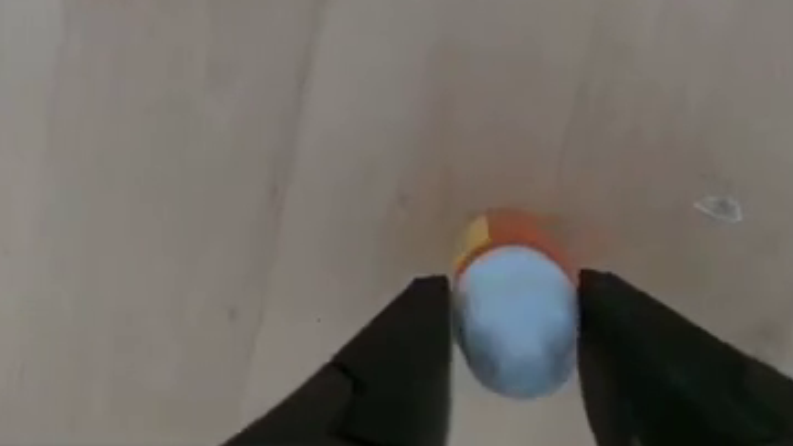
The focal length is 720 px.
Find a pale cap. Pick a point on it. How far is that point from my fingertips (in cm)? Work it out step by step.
Where the fingertips would meet: at (507, 291), depth ≈ 11.0 cm
Pale cap: at (515, 341), depth ≈ 9.1 cm
Ahead = object depth - fingertip depth = 9.1 - 11.0 = -1.9 cm
Right of the fingertips ≈ -0.1 cm
Down from the fingertips ≈ 0.3 cm
Total distance = √(ahead² + right² + down²) = √((-1.9)² + (-0.1)² + 0.3²) = 1.9 cm
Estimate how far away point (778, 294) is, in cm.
12.7
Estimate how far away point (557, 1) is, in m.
0.123
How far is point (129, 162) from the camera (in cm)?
13.3
